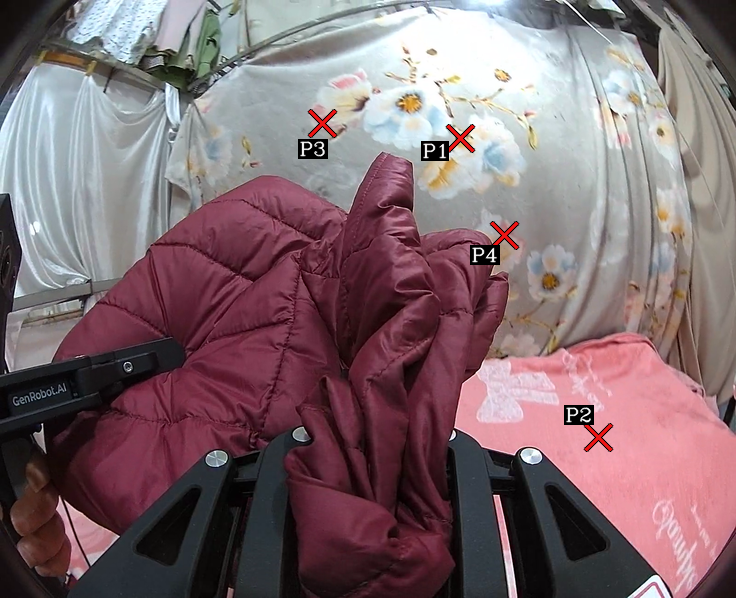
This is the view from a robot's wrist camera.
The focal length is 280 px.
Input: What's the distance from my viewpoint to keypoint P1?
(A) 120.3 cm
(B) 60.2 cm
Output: (B) 60.2 cm
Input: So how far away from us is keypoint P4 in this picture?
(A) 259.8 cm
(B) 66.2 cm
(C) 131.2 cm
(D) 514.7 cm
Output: (B) 66.2 cm
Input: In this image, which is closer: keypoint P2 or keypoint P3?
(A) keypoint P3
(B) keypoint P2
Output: (B) keypoint P2
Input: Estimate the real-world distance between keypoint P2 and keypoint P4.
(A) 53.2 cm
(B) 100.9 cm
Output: (A) 53.2 cm
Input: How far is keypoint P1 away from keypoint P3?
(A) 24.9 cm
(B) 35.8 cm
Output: (B) 35.8 cm
